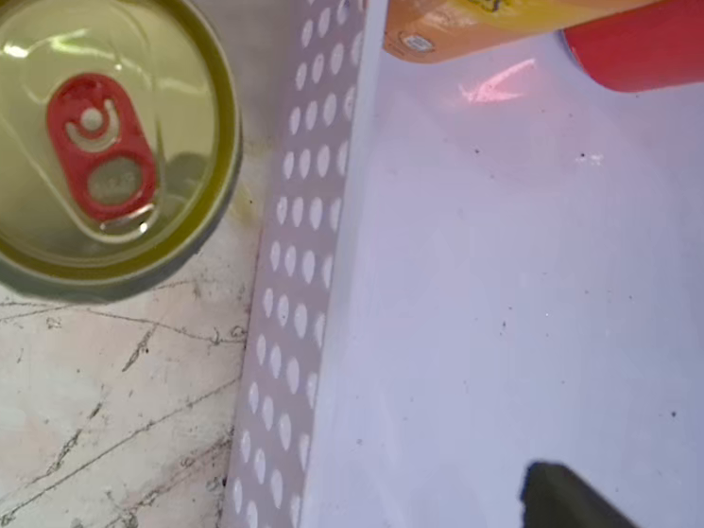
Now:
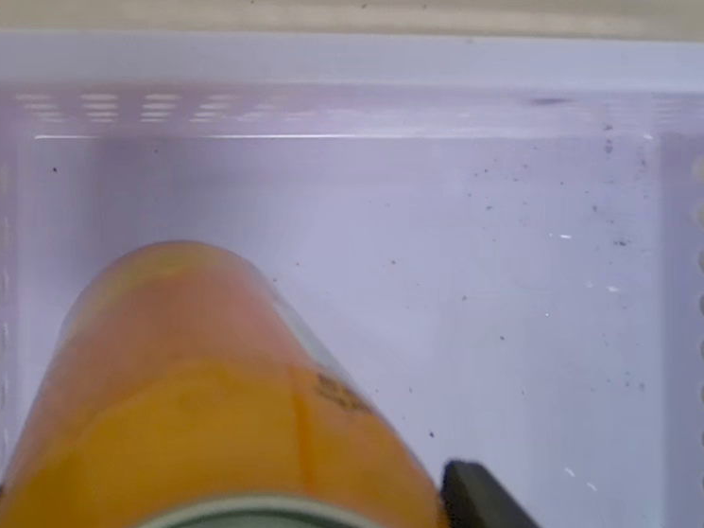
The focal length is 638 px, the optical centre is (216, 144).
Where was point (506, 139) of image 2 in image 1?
out of view
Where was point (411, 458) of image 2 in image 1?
moved
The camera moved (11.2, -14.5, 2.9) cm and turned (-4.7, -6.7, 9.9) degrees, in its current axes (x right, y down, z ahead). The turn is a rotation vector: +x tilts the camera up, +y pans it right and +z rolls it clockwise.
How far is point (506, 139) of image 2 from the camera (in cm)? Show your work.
Match in image 1: out of view, so can't triangulate
Depth by eye ≈ 23.3 cm
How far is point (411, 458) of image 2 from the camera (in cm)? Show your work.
Match in image 1: it moved, so can't triangulate
Depth by eye ≈ 8.0 cm
